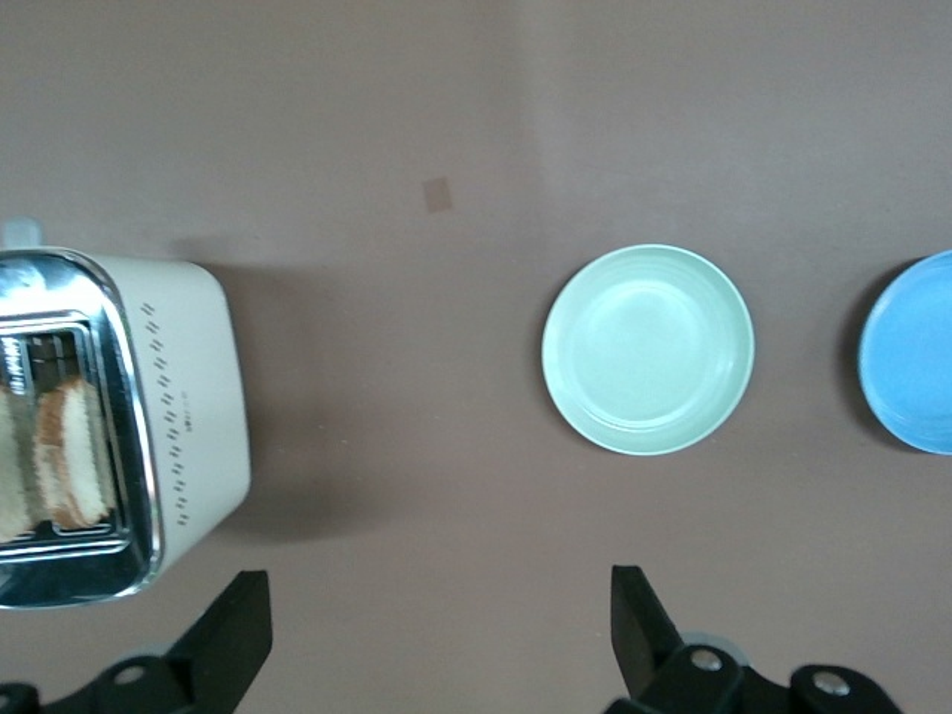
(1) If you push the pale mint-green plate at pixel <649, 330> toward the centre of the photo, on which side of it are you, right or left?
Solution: Right
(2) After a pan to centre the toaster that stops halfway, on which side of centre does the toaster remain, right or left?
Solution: Left
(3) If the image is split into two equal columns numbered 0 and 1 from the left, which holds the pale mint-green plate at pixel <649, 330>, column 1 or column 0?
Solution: Column 1
